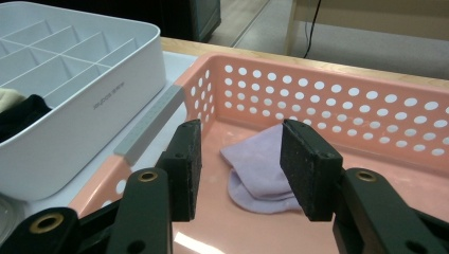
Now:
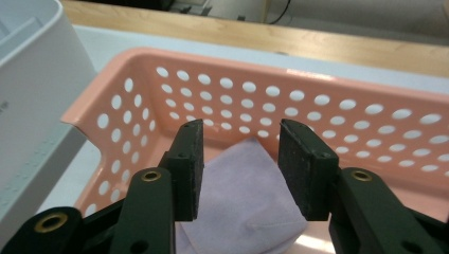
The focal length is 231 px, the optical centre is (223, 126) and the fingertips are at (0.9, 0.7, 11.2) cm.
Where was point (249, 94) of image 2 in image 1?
[286, 85]
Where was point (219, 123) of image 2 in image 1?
[261, 110]
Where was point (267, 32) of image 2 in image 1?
[293, 61]
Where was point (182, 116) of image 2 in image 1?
[234, 105]
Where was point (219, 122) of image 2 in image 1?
[261, 109]
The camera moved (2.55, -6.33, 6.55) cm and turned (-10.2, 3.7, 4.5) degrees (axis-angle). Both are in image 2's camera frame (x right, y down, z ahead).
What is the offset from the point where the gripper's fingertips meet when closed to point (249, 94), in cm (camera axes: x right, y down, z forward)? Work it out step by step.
Same point in image 1: (286, 85)
Lens distortion: small
Without the rotation = (286, 85) rotated by (10.2, -3.7, -4.5) degrees = (268, 37)
Parallax in y = 37 − 94 = -57 px
Pixels from centre = 37 − 126 = -89 px
Depth = (focal length × move down − pixels from centre × move ahead) / parallax = (231 × (-6.33) − (-89) × 6.55) / (-57) = (-1462.23 − (-582.95)) / (-57) = -879.28 / (-57) = 15.4 cm
Right of the camera = (x − centre x) × depth / focal length = (249 − 223) × 15.4 / 231 = 1.7 cm
Down from the camera = (y − centre y) × depth / focal length = (94 − 126) × 15.4 / 231 = -2.1 cm
From the fingertips = (right, down, depth) − fingertips = (1.7, -2.1, 15.4) − (0.9, 0.7, 11.2) = (0.8, -2.8, 4.2) cm
Would the fingertips close on that exact spot? no
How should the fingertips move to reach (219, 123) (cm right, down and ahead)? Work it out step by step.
Same point in image 1: (261, 110)
Lens distortion: small
Without the rotation = (261, 110) rotated by (10.2, -3.7, -4.5) degrees = (244, 66)
Parallax in y = 66 − 123 = -57 px
Pixels from centre = 66 − 126 = -60 px
Depth = (focal length × move down − pixels from centre × move ahead) / parallax = (231 × (-6.33) − (-60) × 6.55) / (-57) = (-1462.23 − (-393)) / (-57) = -1069.23 / (-57) = 18.8 cm
Right of the camera = (x − centre x) × depth / focal length = (219 − 223) × 18.8 / 231 = -0.3 cm
Down from the camera = (y − centre y) × depth / focal length = (123 − 126) × 18.8 / 231 = -0.2 cm
From the fingertips = (right, down, depth) − fingertips = (-0.3, -0.2, 18.8) − (0.9, 0.7, 11.2) = (-1.2, -0.9, 7.6) cm
Would the fingertips close on that exact spot? no
